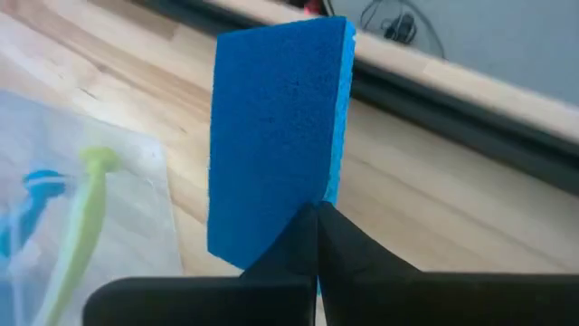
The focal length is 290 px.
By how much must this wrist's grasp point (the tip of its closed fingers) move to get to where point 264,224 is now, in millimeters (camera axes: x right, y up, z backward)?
(-20, -6, -14)

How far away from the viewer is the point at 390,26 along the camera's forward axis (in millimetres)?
979

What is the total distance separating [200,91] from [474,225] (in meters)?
0.210

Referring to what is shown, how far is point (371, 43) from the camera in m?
0.187

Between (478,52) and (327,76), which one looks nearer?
(327,76)

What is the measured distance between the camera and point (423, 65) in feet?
0.573

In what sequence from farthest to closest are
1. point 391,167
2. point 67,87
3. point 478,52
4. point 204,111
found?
1. point 478,52
2. point 67,87
3. point 204,111
4. point 391,167

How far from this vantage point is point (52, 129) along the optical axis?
294 millimetres

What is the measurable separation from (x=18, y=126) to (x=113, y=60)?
145 mm

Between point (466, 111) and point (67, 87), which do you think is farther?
point (67, 87)

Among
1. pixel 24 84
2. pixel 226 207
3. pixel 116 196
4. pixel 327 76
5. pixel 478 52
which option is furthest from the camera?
pixel 478 52

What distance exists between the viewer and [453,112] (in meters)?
0.161

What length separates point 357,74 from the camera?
181 millimetres

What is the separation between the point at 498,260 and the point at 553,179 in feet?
0.165

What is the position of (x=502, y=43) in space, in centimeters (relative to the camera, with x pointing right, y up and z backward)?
(66.5, 37.5, -89.6)

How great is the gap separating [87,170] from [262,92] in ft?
0.773

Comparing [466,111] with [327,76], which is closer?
[327,76]

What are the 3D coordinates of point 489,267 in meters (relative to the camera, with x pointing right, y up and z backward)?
(0.112, -0.057, -0.161)

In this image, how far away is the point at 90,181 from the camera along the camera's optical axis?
0.888 feet

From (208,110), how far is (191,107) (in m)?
0.017

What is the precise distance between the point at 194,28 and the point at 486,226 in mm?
249

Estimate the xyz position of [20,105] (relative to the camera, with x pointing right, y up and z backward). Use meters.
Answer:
(-0.286, 0.064, -0.314)

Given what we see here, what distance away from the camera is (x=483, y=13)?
91.7 cm

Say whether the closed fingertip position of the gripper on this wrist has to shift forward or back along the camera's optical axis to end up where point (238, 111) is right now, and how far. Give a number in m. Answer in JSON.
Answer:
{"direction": "forward", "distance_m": 0.018}

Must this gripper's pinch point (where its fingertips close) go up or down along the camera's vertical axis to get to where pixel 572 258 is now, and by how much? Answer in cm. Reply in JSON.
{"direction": "down", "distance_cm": 2.9}

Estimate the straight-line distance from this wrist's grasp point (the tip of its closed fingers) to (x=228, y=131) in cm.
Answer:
5.4

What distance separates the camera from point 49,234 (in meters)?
0.285
